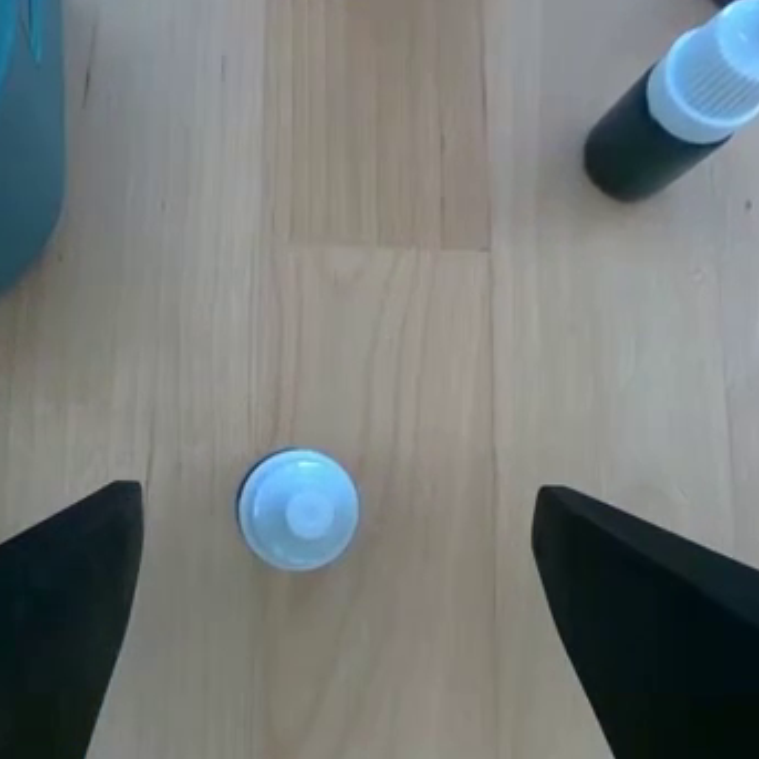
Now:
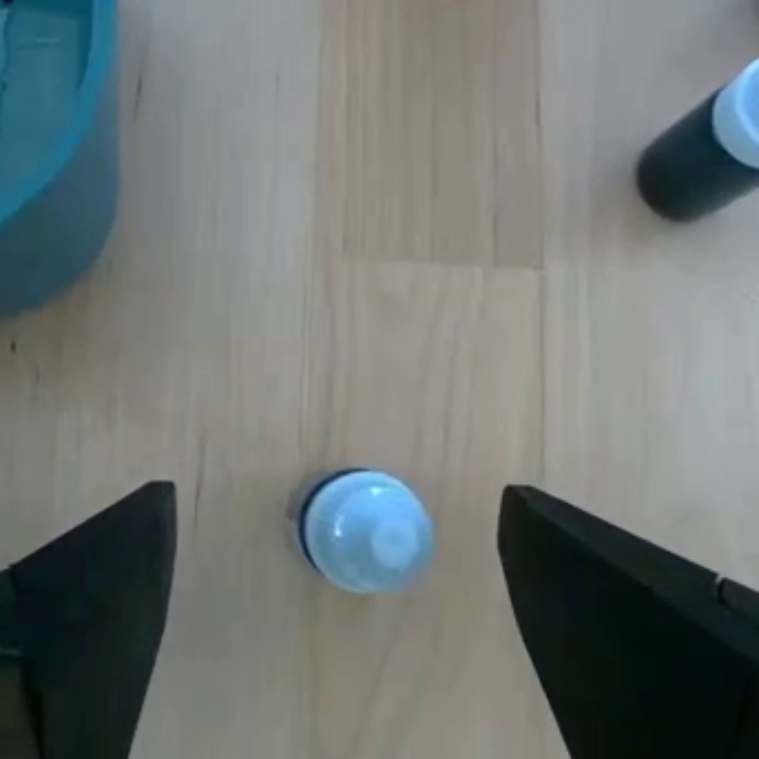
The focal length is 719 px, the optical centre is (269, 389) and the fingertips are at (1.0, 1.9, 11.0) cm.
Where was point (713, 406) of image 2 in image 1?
[666, 383]
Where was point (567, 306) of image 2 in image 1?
[516, 287]
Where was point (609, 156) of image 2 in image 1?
[556, 137]
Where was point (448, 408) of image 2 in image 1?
[396, 389]
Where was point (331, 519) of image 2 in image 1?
[255, 497]
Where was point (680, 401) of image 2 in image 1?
[633, 379]
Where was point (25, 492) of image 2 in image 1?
out of view
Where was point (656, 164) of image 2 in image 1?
[600, 145]
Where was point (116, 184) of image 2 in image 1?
[62, 175]
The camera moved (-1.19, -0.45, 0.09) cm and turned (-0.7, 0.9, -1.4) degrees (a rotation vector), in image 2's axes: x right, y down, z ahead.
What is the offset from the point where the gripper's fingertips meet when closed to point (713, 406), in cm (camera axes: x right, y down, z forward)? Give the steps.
In image 1: (666, 383)
Lens distortion: small
Without the rotation = (666, 383) rotated by (0.7, -0.9, 1.4) degrees = (652, 384)
Shift in x = 652 - 713 = -61 px
Pixels from centre = 652 - 269 = 383 px
Depth = (focal length · move right - pixels from centre · move ahead) / shift = (719 · (-1.19) - 383 · 0.09) / (-61) = (-855.61 - 34.47) / (-61) = -890.08 / (-61) = 14.6 cm
Right of the camera = (x - centre x) · depth / focal length = (713 - 269) · 14.6 / 719 = 9.0 cm
Down from the camera = (y - centre y) · depth / focal length = (406 - 389) · 14.6 / 719 = 0.3 cm
Offset = (right, down, depth) - fingertips = (9.0, 0.3, 14.6) - (1.0, 1.9, 11.0) = (8.0, -1.6, 3.6) cm
Between the fingers? no
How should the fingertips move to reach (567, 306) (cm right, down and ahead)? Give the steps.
In image 1: (516, 287)
Lens distortion: small
Without the rotation = (516, 287) rotated by (0.7, -0.9, 1.4) degrees = (506, 284)
Shift in x = 506 - 567 = -61 px
Pixels from centre = 506 - 269 = 237 px
Depth = (focal length · move right - pixels from centre · move ahead) / shift = (719 · (-1.19) - 237 · 0.09) / (-61) = (-855.61 - 21.33) / (-61) = -876.94 / (-61) = 14.4 cm
Right of the camera = (x - centre x) · depth / focal length = (567 - 269) · 14.4 / 719 = 6.0 cm
Down from the camera = (y - centre y) · depth / focal length = (306 - 389) · 14.4 / 719 = -1.7 cm
Offset = (right, down, depth) - fingertips = (6.0, -1.7, 14.4) - (1.0, 1.9, 11.0) = (5.0, -3.6, 3.4) cm
Between the fingers? no
